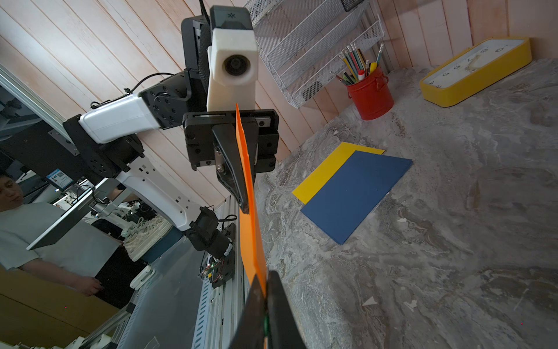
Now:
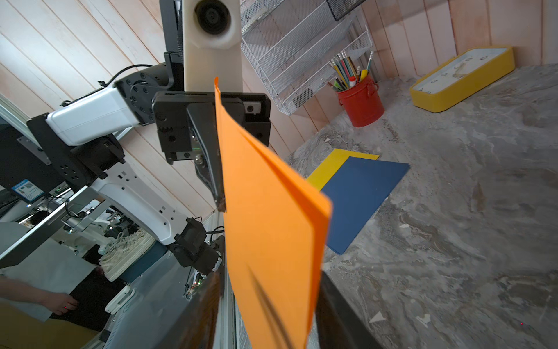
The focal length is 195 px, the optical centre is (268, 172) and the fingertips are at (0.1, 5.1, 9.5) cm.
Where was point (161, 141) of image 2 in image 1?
[189, 152]
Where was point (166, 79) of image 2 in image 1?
[185, 91]
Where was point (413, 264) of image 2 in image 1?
[406, 255]
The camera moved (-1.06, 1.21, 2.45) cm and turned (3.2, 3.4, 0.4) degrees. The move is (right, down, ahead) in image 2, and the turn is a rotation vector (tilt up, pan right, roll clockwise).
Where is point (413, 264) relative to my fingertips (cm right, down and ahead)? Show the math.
Match in image 1: (406, 255)
Lens distortion: small
Corrected for the turn = (406, 255) rotated by (-3.2, -3.4, -0.4) degrees = (393, 264)
Parallax in x = 393 - 413 = -20 px
Pixels from centre = 393 - 268 = 125 px
Depth = (focal length × move right - pixels from centre × move ahead) / parallax = (195 × (-1.06) - 125 × 2.45) / (-20) = (-206.7 - 306.25) / (-20) = -512.95 / (-20) = 25.6 cm
Right of the camera ≈ 19.2 cm
Down from the camera ≈ 11.3 cm
Offset = (right, down, depth) - fingertips = (19.2, 11.3, 25.6) - (0.1, 5.1, 9.5) = (19.1, 6.2, 16.1) cm
Would closing now pinch that exact spot? no
